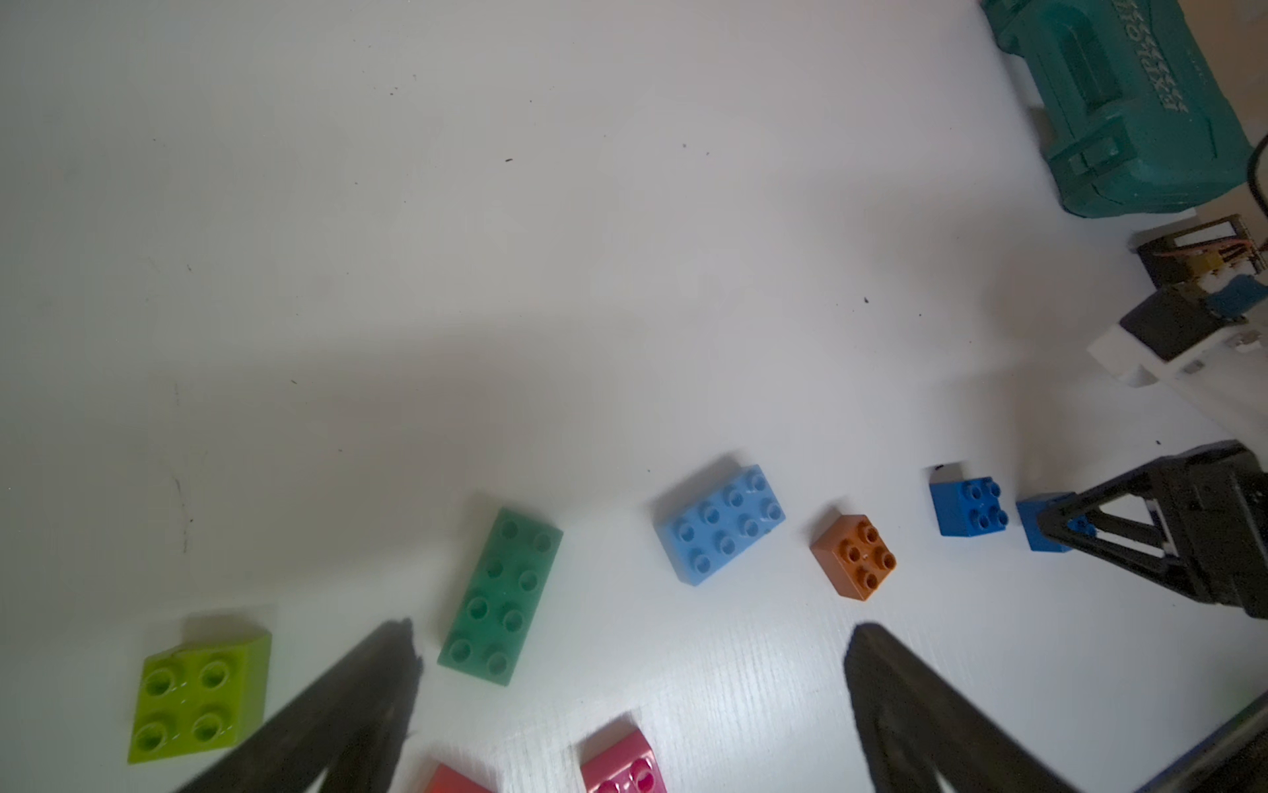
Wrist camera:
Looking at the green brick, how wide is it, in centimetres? Around 3.1 centimeters.
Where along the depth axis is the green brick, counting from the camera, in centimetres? Around 19.2 centimeters.
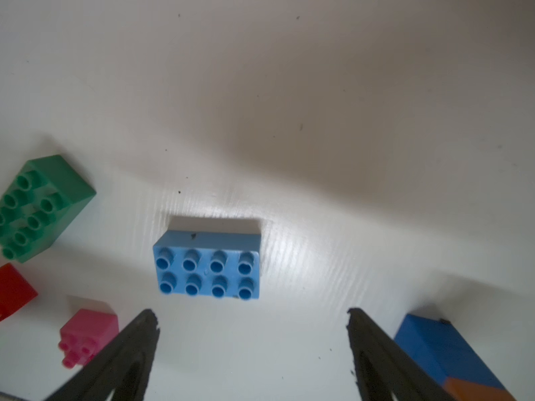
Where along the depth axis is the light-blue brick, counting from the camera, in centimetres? Around 13.3 centimeters.
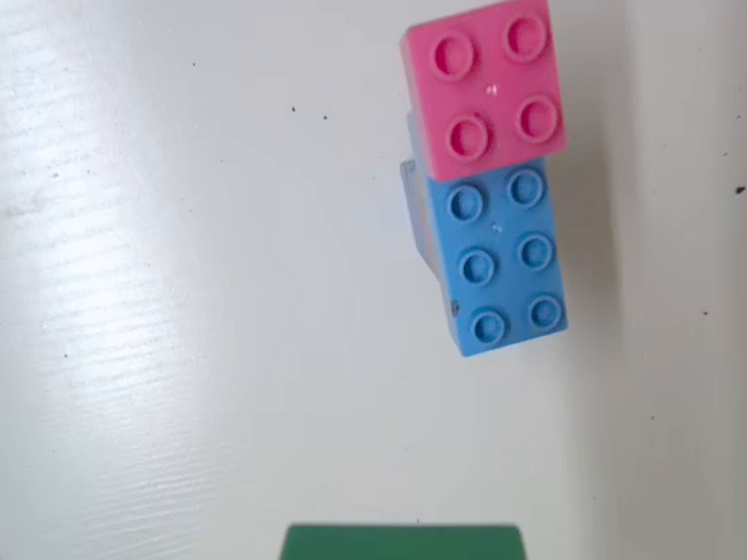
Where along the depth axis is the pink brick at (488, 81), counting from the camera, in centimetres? Around 15.8 centimeters.
